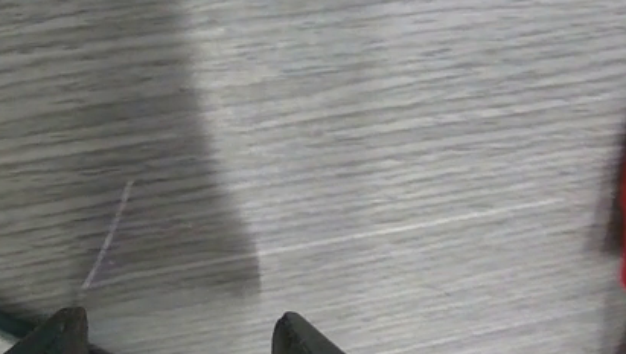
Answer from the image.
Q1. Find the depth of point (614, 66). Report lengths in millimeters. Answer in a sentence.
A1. Point (614, 66) appears at a camera distance of 175 mm.

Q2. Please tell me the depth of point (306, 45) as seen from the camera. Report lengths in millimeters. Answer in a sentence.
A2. The distance from the camera to point (306, 45) is 143 mm.

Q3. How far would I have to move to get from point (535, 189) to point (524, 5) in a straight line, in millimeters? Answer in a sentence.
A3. The distance separating point (535, 189) and point (524, 5) is roughly 47 mm.

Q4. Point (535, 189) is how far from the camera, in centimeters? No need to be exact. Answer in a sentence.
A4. From the viewpoint of this photo, point (535, 189) is 18 cm away.

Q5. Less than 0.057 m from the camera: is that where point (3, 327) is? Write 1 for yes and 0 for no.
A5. 0

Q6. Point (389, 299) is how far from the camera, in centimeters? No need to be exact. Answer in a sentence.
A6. The distance from the camera to point (389, 299) is 18 cm.

